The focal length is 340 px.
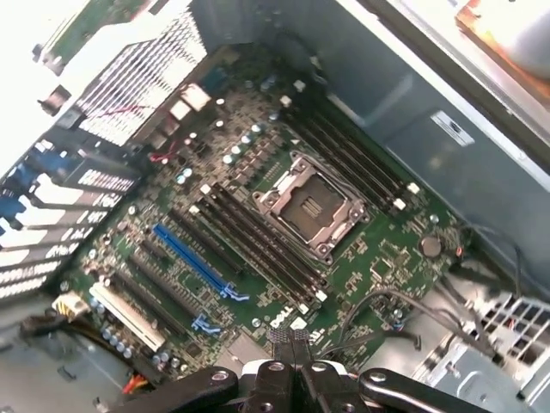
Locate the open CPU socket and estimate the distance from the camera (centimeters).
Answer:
(308, 205), 34.0 centimeters

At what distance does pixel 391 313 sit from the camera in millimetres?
339

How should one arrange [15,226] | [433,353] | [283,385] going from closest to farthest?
[283,385]
[15,226]
[433,353]

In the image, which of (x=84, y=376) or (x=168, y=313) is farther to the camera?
(x=168, y=313)

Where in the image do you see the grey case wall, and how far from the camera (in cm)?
[387,85], 25.0 cm

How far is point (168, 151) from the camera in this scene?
339 mm

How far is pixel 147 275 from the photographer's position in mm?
330

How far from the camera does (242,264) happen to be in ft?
1.114

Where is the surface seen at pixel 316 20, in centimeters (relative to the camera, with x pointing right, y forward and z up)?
(3.1, 24.8, 14.0)

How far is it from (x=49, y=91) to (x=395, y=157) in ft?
0.952

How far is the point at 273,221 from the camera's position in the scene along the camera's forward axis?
33.9 centimetres

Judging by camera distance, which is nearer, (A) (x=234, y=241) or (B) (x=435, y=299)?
(A) (x=234, y=241)

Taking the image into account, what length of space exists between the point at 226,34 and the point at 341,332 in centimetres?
29.0

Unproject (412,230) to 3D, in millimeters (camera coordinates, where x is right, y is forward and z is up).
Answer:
(141, 343, -20)

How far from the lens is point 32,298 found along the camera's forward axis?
1.032 ft

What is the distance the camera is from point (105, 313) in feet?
1.101

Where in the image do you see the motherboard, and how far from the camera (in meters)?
[387, 259], 0.341 meters

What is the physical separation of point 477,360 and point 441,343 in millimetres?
98

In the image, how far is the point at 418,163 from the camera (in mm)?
315

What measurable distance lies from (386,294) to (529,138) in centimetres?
18.5
